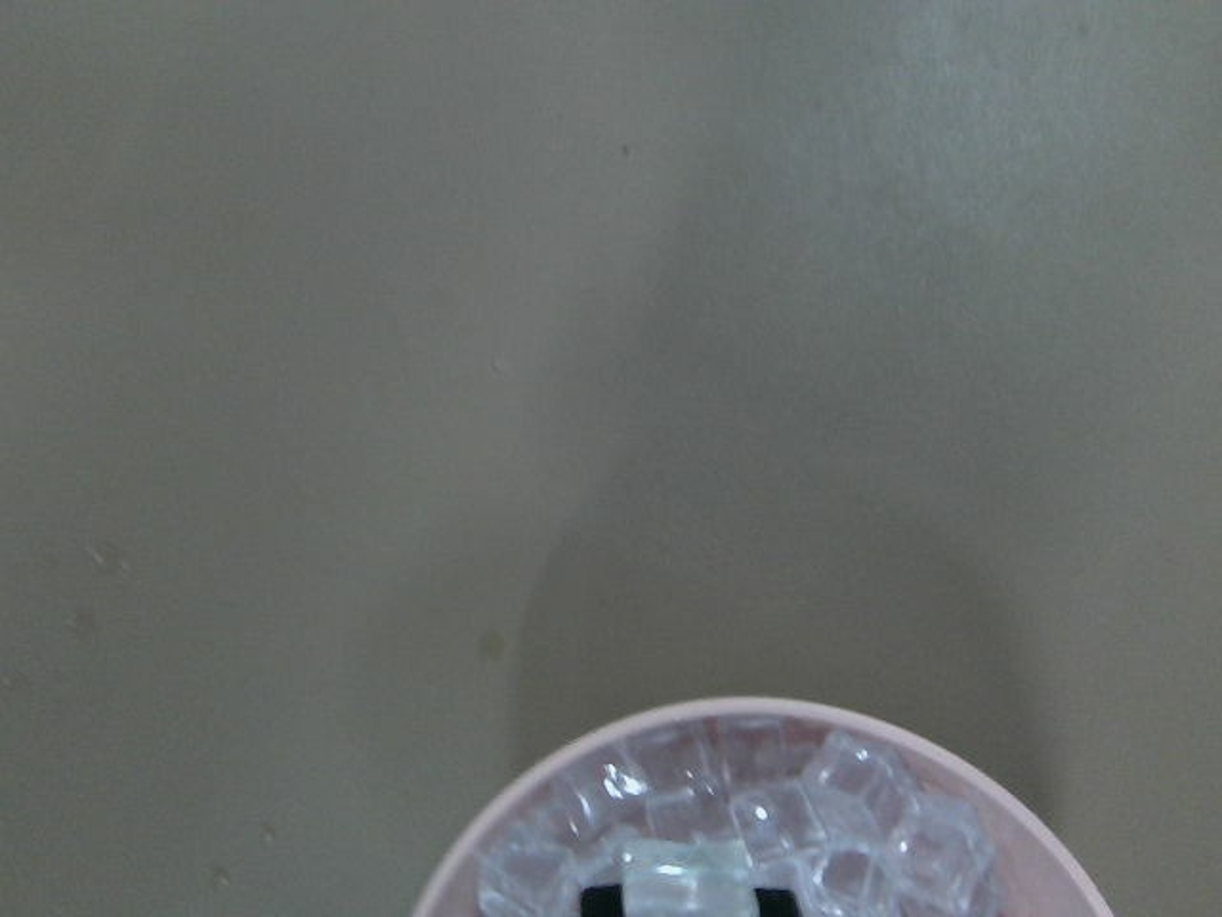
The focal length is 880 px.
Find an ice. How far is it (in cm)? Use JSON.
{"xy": [944, 854], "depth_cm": 26.0}
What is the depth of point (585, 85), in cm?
34.5
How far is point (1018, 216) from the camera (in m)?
0.329
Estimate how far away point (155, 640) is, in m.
0.346
